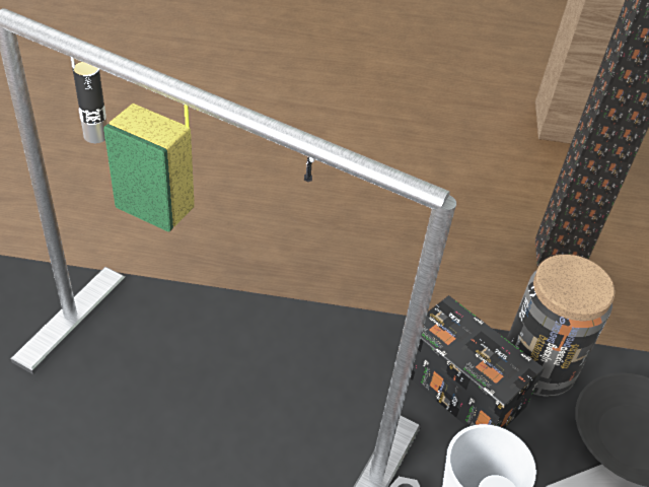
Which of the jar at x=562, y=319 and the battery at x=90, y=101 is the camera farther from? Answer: jar
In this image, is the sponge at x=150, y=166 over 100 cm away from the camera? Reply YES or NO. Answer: NO
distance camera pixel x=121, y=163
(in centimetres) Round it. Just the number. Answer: 66
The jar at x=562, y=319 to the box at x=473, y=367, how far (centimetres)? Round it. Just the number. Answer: 10
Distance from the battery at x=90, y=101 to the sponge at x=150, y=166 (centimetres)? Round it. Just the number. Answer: 9
